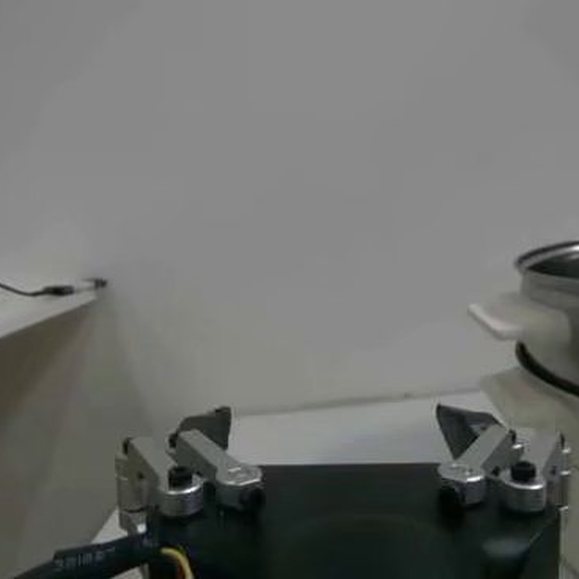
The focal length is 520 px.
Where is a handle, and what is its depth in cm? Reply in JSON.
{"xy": [515, 318], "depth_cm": 33.3}
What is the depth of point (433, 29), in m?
0.65
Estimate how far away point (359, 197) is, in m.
0.69
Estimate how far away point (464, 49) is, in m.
0.65
